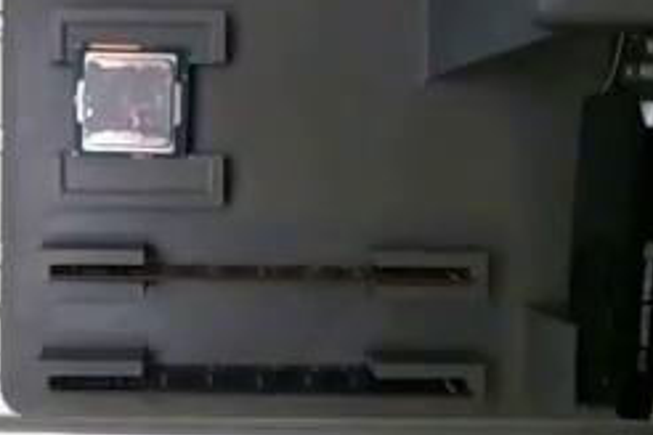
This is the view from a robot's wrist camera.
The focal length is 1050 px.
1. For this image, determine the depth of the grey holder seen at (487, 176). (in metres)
0.353 metres
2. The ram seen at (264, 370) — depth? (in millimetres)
355 millimetres
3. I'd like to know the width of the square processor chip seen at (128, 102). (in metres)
0.034 metres
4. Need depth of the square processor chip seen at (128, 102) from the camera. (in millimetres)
341 millimetres
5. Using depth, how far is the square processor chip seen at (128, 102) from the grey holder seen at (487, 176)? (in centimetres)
12.3 centimetres
